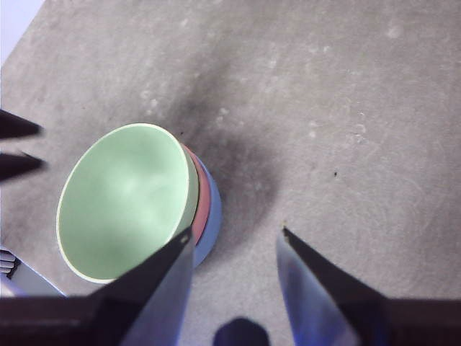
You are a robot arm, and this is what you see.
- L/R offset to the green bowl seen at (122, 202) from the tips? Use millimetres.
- 128 millimetres left
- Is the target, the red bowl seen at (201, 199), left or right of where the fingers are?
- Left
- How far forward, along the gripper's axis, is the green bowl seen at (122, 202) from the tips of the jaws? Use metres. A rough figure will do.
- 0.21 metres
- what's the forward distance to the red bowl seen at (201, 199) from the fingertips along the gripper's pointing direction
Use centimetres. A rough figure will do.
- 14 centimetres
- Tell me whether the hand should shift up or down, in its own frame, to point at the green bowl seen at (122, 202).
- Down
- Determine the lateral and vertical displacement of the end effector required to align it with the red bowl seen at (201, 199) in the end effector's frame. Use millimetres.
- 31 millimetres left; 54 millimetres down
